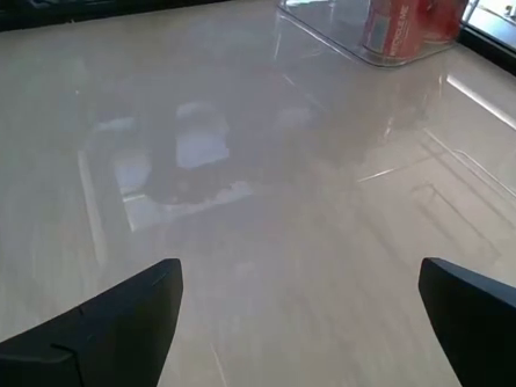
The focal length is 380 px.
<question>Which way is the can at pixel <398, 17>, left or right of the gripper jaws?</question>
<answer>right</answer>
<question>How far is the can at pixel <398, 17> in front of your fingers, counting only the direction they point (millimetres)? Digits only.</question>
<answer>361</answer>
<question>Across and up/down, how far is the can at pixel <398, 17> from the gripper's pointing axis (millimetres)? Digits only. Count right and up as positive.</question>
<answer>(128, 107)</answer>
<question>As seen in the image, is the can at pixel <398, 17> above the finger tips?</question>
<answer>yes</answer>
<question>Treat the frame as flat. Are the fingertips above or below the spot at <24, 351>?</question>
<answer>above</answer>
